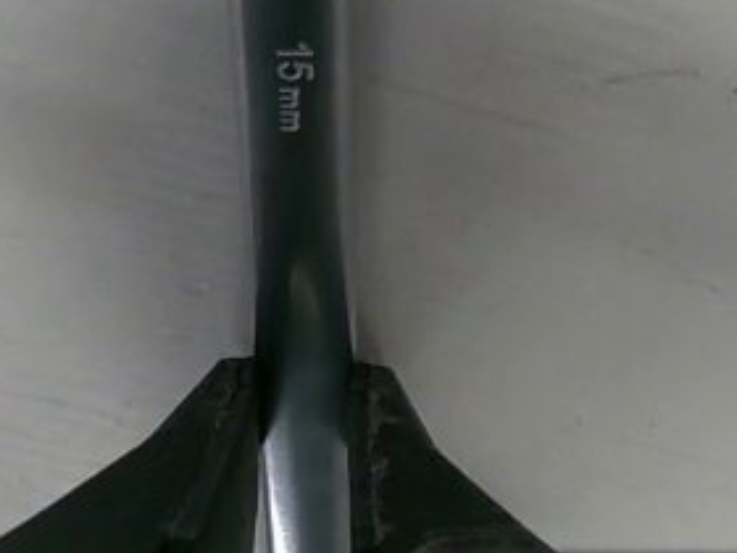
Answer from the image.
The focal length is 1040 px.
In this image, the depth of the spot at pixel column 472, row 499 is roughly 9.4 cm.
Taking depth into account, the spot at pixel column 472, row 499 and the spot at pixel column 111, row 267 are 6.9 cm apart.
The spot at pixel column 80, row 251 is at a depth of 14.0 cm.
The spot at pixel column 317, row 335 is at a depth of 14.0 cm.
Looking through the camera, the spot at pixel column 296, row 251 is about 13.2 cm away.
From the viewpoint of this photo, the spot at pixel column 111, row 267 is 14.1 cm away.
